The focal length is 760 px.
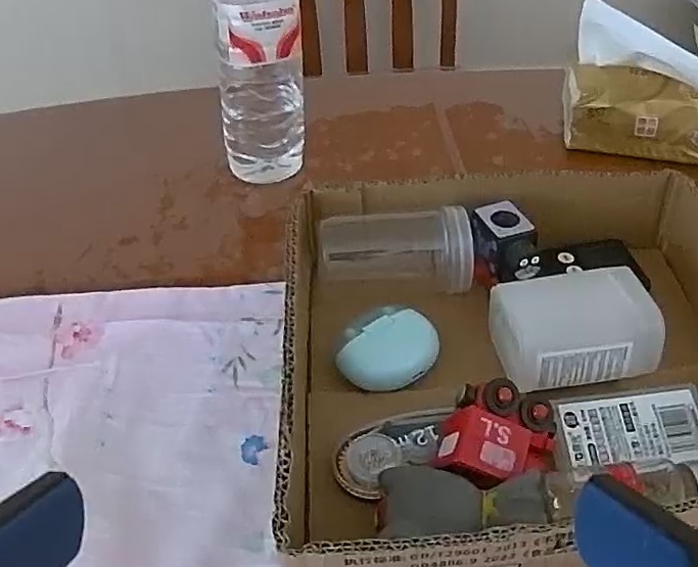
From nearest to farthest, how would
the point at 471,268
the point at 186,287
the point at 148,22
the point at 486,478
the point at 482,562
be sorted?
the point at 482,562
the point at 486,478
the point at 471,268
the point at 186,287
the point at 148,22

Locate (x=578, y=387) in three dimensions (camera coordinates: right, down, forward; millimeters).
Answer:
(124, 56, 395)

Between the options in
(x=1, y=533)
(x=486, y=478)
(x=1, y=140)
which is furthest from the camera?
(x=1, y=140)

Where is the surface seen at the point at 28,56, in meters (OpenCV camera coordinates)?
(-0.605, -0.434, 1.311)

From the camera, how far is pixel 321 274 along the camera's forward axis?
0.461 m

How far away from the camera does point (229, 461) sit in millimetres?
398

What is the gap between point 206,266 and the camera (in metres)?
0.523

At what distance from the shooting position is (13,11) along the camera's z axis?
1247 mm

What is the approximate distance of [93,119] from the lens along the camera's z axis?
2.254 ft

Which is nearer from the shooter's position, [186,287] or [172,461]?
[172,461]

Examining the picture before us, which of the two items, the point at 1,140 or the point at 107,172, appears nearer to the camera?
the point at 107,172

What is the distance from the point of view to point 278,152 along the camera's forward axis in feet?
1.905

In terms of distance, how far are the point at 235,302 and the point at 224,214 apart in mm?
105

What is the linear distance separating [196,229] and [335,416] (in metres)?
0.219

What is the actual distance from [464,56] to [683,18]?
0.468m

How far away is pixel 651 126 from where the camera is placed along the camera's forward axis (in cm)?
58.2

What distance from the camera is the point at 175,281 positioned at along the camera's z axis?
512 mm

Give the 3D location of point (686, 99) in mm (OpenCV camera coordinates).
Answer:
(277, -151, 569)

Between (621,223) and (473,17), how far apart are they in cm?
98.3

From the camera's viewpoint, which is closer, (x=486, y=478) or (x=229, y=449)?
(x=486, y=478)

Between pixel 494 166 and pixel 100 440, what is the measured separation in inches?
14.68

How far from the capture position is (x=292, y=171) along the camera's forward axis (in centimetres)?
59.9

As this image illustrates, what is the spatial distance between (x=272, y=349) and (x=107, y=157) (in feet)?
0.931
